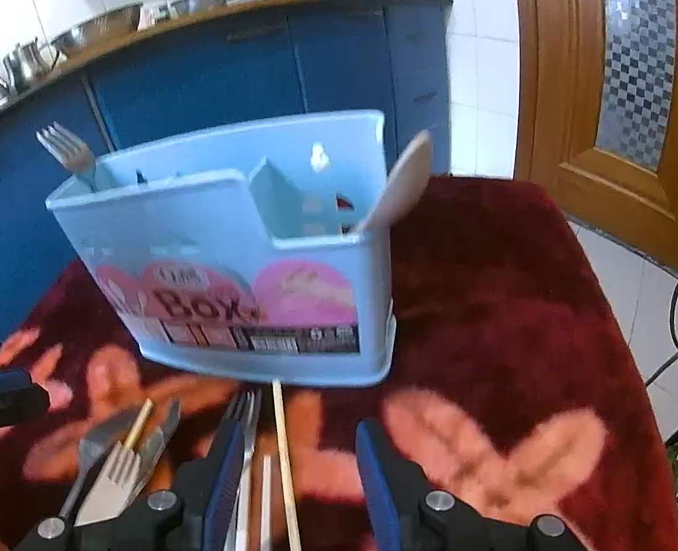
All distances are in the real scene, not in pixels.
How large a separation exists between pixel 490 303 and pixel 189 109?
26.23 inches

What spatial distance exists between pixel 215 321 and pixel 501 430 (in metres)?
0.173

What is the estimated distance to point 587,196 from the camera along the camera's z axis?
120.9 centimetres

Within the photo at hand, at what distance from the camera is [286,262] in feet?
0.557

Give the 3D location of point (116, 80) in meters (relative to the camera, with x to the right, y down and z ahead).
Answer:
(-0.373, -0.364, 0.529)

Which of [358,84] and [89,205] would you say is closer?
[89,205]

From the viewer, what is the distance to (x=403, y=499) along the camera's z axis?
2.98 inches

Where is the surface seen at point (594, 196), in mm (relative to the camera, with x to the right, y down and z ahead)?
(960, -332, 1184)

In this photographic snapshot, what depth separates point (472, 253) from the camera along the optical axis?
312mm

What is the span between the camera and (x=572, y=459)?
16.8cm

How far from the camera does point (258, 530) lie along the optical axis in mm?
151

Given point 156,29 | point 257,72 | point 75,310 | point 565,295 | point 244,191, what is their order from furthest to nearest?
point 257,72
point 156,29
point 75,310
point 565,295
point 244,191

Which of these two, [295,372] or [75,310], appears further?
[75,310]

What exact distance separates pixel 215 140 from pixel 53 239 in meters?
0.552

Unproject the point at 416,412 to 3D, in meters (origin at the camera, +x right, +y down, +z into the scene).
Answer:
(0.046, 0.077, 0.206)

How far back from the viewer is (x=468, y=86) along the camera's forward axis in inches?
51.96

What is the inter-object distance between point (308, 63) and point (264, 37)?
0.476 ft

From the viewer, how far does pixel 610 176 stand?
3.633 ft

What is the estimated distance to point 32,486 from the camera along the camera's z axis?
0.164 metres

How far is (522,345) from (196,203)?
0.214m

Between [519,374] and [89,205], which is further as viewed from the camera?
[519,374]

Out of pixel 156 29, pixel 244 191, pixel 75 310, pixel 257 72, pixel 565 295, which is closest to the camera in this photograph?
pixel 244 191

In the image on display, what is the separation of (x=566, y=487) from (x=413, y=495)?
144mm
